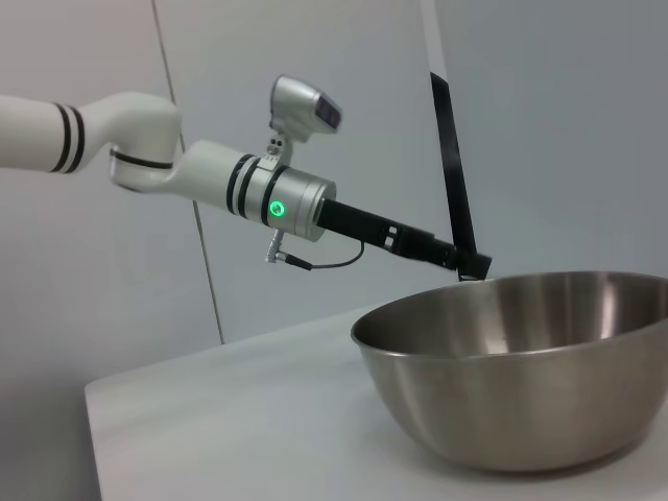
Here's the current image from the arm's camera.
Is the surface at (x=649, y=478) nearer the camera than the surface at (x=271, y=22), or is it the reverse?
The surface at (x=649, y=478)
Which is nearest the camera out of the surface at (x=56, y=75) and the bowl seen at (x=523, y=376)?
The bowl seen at (x=523, y=376)
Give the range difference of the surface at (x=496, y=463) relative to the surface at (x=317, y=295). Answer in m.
About -0.488 m
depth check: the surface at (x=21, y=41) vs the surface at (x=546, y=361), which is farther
The surface at (x=21, y=41)
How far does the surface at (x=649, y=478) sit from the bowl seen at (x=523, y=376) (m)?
About 0.112 m
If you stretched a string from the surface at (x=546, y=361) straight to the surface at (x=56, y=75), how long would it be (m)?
About 0.651 m
